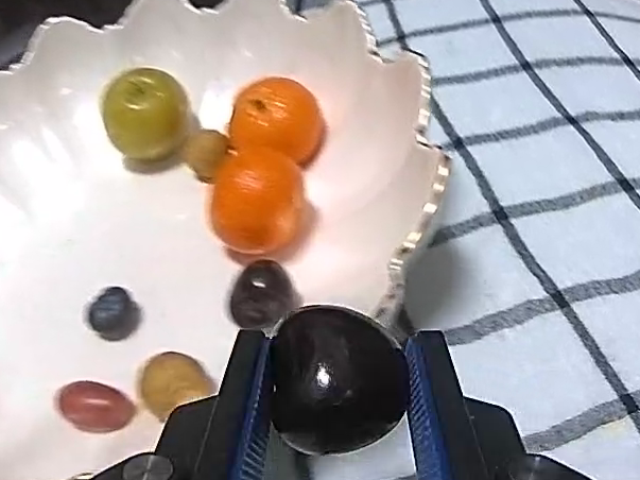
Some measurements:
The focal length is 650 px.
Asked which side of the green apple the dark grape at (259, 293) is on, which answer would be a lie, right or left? Left
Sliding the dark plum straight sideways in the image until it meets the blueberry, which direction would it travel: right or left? Left
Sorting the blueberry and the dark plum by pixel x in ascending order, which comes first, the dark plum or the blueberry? The blueberry
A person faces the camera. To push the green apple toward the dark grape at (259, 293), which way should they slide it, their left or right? Left
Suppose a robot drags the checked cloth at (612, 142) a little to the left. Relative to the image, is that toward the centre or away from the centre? Toward the centre
